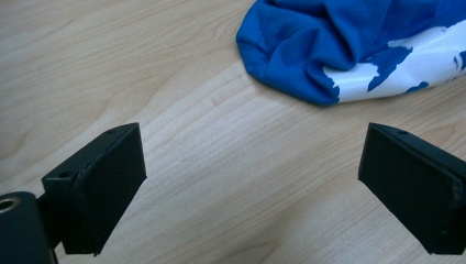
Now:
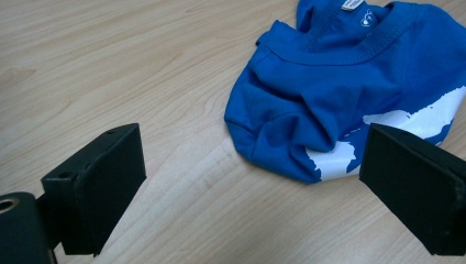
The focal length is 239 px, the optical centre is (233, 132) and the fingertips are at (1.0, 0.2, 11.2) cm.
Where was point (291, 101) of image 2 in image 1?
[312, 16]
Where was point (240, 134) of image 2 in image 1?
[252, 55]
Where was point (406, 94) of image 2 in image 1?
[439, 16]
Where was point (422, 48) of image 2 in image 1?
out of view
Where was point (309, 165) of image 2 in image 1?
[326, 83]
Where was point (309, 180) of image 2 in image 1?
[325, 101]
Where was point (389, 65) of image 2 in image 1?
out of view
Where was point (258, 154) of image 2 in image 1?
[271, 73]
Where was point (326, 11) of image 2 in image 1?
out of view
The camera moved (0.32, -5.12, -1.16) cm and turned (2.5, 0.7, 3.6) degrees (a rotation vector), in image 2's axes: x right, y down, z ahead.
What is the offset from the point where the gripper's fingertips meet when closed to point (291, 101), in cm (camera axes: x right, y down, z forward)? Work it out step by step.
Same point in image 1: (312, 16)
Lens distortion: small
Without the rotation = (312, 16) rotated by (-2.5, -0.7, -3.6) degrees = (300, 25)
Parallax in y = 25 − 101 = -76 px
Pixels from centre = 25 − 132 = -107 px
Depth = (focal length × move down − pixels from centre × move ahead) ÷ parallax = (239 × (-5.12) − (-107) × (-1.16)) ÷ (-76) = (-1223.68 − 124.12) ÷ (-76) = -1347.8 ÷ (-76) = 17.7 cm
Right of the camera = (x − centre x) × depth ÷ focal length = (291 − 233) × 17.7 ÷ 239 = 4.3 cm
Down from the camera = (y − centre y) × depth ÷ focal length = (101 − 132) × 17.7 ÷ 239 = -2.3 cm
Offset = (right, down, depth) − fingertips = (4.3, -2.3, 17.7) − (1.0, 0.2, 11.2) = (3.3, -2.5, 6.5) cm
Between the fingers? no
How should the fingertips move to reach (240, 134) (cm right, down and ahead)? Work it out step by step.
Same point in image 1: (252, 55)
Lens distortion: small
Without the rotation = (252, 55) rotated by (-2.5, -0.7, -3.6) degrees = (244, 65)
Parallax in y = 65 − 134 = -69 px
Pixels from centre = 65 − 132 = -67 px
Depth = (focal length × move down − pixels from centre × move ahead) ÷ parallax = (239 × (-5.12) − (-67) × (-1.16)) ÷ (-69) = (-1223.68 − 77.72) ÷ (-69) = -1301.4 ÷ (-69) = 18.9 cm
Right of the camera = (x − centre x) × depth ÷ focal length = (240 − 233) × 18.9 ÷ 239 = 0.6 cm
Down from the camera = (y − centre y) × depth ÷ focal length = (134 − 132) × 18.9 ÷ 239 = 0.2 cm
Offset = (right, down, depth) − fingertips = (0.6, 0.2, 18.9) − (1.0, 0.2, 11.2) = (-0.4, 0.0, 7.7) cm
Between the fingers? no
